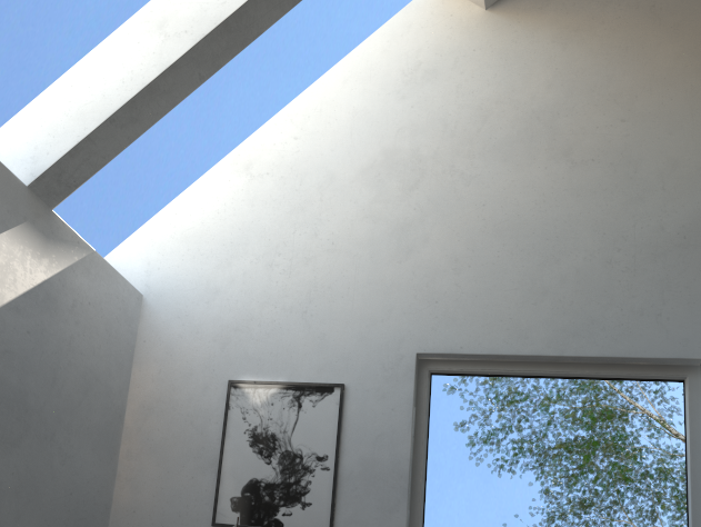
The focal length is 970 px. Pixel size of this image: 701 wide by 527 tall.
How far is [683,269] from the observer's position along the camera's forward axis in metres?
3.68

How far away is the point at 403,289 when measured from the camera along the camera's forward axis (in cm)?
385

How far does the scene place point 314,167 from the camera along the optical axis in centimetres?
415

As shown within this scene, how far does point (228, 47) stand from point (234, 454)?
1515mm

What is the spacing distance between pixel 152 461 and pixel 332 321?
91cm

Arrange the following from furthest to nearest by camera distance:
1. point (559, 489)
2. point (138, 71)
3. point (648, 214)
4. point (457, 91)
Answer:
point (457, 91) → point (648, 214) → point (559, 489) → point (138, 71)

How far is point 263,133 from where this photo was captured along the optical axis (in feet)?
14.0

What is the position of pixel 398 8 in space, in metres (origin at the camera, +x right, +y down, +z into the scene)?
(0.58, -3.02, 12.06)

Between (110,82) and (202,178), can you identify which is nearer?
(110,82)

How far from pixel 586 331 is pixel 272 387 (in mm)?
1182

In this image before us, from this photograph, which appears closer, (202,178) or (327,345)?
(327,345)

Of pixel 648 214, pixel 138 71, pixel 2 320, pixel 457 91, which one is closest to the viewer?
pixel 2 320

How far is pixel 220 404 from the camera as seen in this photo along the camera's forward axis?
3.81m

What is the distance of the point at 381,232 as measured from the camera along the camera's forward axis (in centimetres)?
397

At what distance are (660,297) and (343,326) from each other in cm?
115

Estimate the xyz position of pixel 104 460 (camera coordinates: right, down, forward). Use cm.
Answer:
(-96, 77, 368)

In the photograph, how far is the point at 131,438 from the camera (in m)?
3.83

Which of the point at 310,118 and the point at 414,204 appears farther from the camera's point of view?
the point at 310,118

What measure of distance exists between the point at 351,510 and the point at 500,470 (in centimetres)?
56

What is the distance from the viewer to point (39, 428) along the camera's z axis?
10.5ft

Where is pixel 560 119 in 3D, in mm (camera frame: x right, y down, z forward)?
(818, -556, 4013)

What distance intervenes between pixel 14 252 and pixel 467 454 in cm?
178

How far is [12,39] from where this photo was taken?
11.0 m
